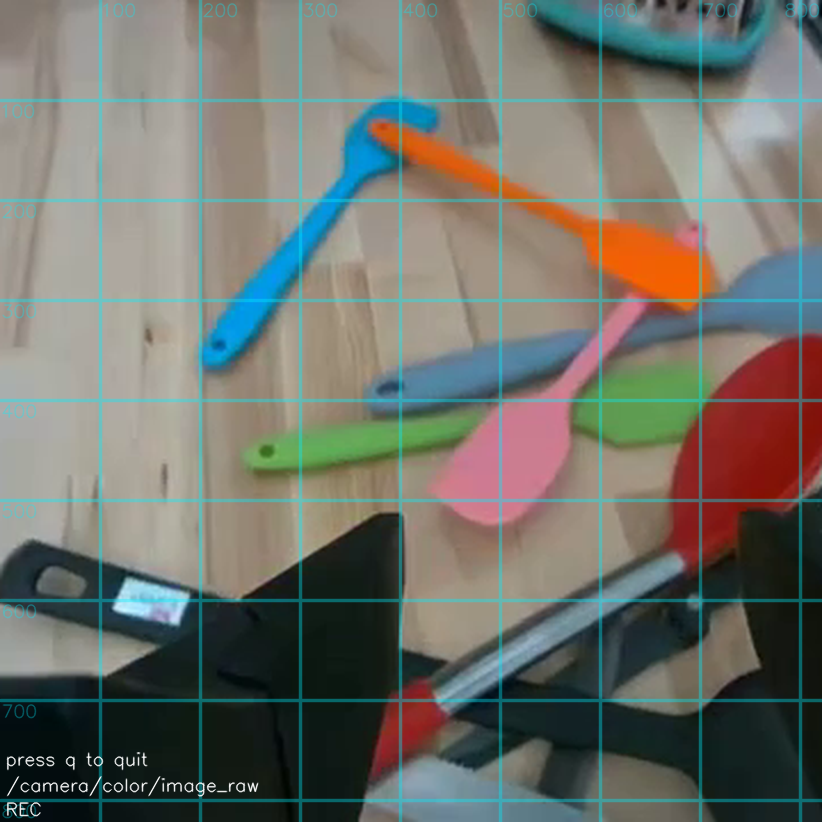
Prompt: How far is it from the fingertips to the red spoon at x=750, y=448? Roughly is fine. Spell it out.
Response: Twenty-two centimetres

